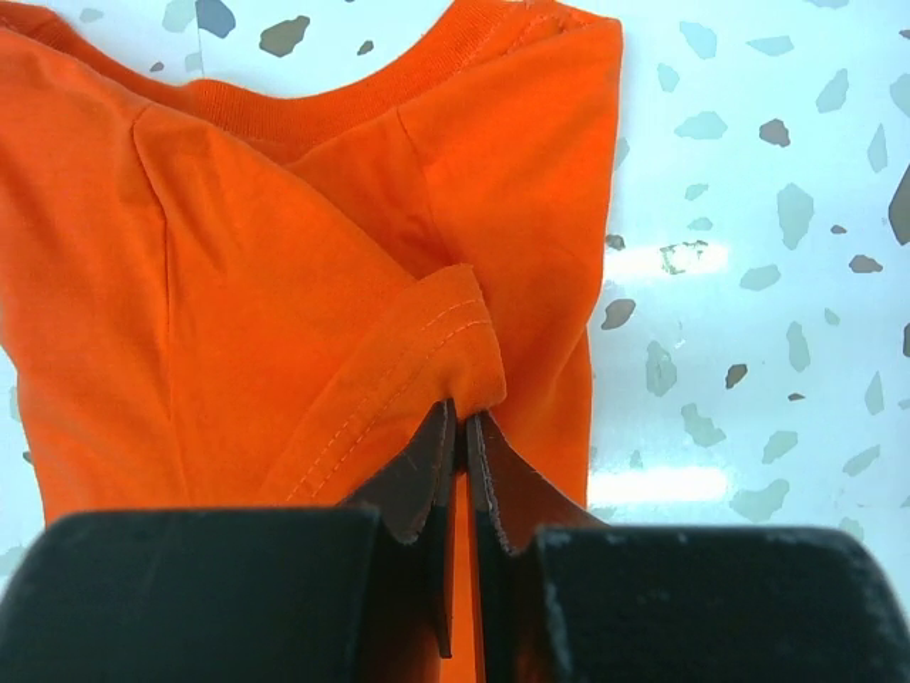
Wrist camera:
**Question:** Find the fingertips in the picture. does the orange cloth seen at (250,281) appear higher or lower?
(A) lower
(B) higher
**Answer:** (B) higher

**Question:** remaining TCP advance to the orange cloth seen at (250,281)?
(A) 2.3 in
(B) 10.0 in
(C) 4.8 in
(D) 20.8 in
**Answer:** (A) 2.3 in

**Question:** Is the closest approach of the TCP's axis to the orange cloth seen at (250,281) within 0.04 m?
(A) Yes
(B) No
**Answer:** (B) No

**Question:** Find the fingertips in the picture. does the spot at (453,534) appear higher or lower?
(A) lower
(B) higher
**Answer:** (A) lower

